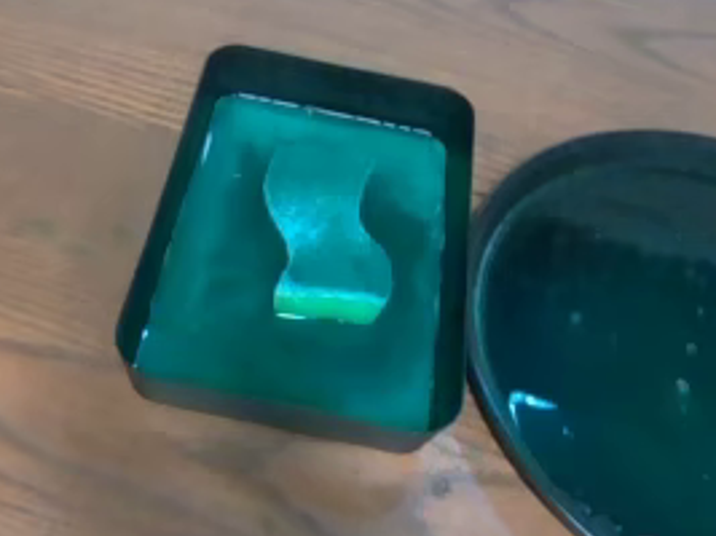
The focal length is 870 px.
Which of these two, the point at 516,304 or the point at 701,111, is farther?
the point at 701,111

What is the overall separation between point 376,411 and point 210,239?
0.494ft

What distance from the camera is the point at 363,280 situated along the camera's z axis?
0.508 meters

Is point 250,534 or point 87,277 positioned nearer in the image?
point 250,534

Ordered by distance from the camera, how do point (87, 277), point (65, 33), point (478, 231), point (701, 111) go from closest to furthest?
1. point (87, 277)
2. point (478, 231)
3. point (65, 33)
4. point (701, 111)

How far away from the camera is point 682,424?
531mm

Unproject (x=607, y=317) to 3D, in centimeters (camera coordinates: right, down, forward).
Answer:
(15.4, 3.1, 56.7)

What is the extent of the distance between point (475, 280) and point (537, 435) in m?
0.105

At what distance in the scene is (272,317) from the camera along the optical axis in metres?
0.520

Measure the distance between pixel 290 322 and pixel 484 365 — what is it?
0.379ft

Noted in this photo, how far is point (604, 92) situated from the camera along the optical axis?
710 mm

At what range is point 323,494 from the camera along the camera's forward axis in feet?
1.520

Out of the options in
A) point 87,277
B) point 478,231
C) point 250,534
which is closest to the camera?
point 250,534

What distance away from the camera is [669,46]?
2.501 feet

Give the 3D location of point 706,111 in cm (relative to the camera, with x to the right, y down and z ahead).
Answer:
(27.1, -12.3, 71.8)

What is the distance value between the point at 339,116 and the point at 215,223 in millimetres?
130

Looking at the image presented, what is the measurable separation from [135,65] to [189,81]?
0.042 metres

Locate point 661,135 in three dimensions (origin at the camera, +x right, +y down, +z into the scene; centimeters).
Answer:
(21.5, -9.5, 65.3)

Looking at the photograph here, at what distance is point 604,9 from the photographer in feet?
2.556

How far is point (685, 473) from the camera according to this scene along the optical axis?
511 millimetres

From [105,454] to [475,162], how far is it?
0.333 m

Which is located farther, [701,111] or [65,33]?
[701,111]

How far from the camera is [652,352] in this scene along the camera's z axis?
21.97 inches
